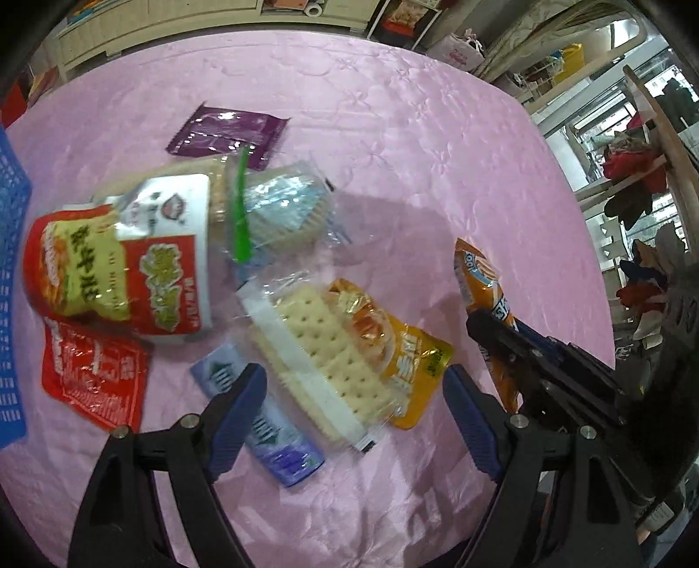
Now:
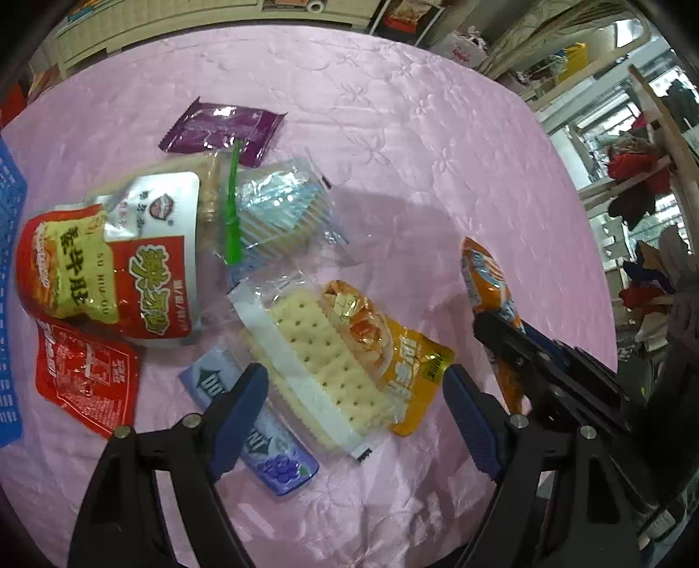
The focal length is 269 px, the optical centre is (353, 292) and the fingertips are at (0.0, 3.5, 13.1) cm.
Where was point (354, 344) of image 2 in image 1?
[357, 339]
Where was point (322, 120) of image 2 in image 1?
[324, 124]
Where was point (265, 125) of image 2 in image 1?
[270, 130]
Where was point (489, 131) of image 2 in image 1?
[487, 133]
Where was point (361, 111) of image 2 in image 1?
[362, 116]
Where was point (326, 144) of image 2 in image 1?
[328, 148]
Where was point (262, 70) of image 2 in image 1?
[266, 75]
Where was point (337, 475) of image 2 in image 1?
[342, 466]
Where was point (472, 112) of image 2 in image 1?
[469, 116]
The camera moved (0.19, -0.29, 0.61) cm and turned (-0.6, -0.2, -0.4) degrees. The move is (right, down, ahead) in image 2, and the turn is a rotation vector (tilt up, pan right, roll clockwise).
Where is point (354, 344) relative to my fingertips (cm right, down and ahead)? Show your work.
Match in image 1: (357, 339)
Lens distortion: small
Without the rotation = (357, 339) rotated by (0.6, 0.2, 0.4) degrees = (358, 336)
Parallax in y = 336 - 344 = -8 px, too small to triangulate
Depth by eye ~ 13.0 cm
Right of the camera = (x - centre x) * depth / focal length = (354 - 353) * 13.0 / 269 = 0.0 cm
Down from the camera = (y - centre y) * depth / focal length = (344 - 292) * 13.0 / 269 = 2.5 cm
From the fingertips = (right, down, depth) - fingertips = (0.0, 2.5, 13.0) - (0.0, 3.5, 13.1) = (0.0, -1.0, -0.1) cm
Between the fingers? yes
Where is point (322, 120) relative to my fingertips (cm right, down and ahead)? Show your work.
Match in image 1: (324, 124)
Lens distortion: too large to triangulate
Depth by eye ~ 14.9 cm
Right of the camera ~ -2.0 cm
Down from the camera ~ -11.3 cm
From the fingertips = (right, down, depth) - fingertips = (-2.0, -11.3, 14.9) - (0.0, 3.5, 13.1) = (-2.0, -14.8, 1.8) cm
Between the fingers? no
